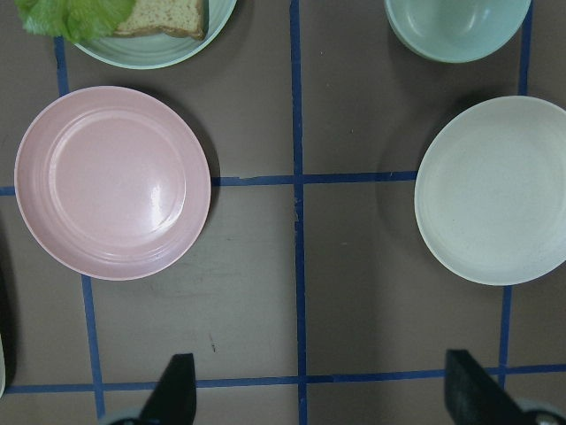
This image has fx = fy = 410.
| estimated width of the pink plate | 8 inches |
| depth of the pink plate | 17 inches |
